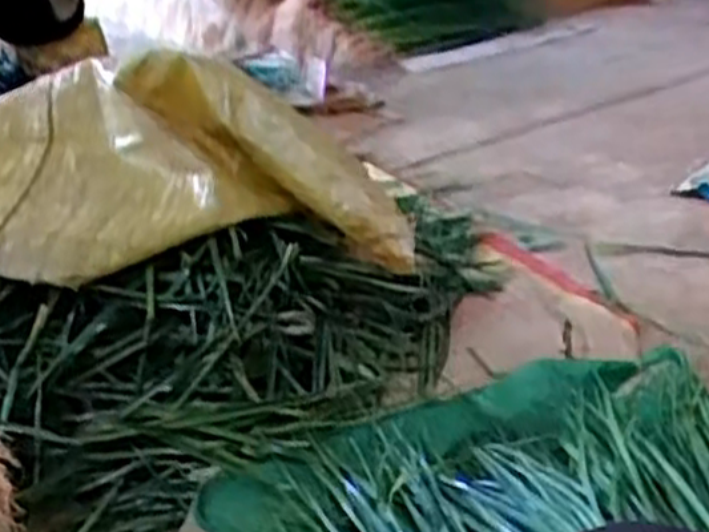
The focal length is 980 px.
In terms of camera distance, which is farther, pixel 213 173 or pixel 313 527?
pixel 213 173

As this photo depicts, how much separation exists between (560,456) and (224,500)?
326 mm

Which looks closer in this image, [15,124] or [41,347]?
[41,347]

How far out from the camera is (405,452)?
918 mm

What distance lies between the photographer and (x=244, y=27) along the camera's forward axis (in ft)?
8.364

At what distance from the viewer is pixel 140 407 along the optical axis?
100.4cm

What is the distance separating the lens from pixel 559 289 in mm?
1260

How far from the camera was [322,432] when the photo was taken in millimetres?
998

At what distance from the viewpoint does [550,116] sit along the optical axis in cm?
186.2

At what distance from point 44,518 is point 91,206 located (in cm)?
32.5

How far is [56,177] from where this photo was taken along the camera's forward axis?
1.115m

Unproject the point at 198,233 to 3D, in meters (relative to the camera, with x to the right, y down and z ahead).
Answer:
(-0.168, -0.035, 1.057)

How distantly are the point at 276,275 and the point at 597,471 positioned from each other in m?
0.395

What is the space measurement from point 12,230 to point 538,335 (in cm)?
61.9

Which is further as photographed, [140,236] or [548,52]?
[548,52]

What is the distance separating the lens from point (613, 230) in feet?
4.535

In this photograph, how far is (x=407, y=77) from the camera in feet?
6.160

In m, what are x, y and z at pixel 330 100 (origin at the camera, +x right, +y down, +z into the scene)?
(-0.047, -0.322, 1.905)

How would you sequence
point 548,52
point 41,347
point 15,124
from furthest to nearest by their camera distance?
point 548,52 > point 15,124 > point 41,347

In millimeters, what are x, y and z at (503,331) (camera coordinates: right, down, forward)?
(182, 80, 1194)

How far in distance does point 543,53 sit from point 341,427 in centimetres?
112.6

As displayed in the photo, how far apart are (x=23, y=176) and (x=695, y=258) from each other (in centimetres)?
86.4

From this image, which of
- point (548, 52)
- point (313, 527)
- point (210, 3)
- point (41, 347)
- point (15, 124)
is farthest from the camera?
point (210, 3)
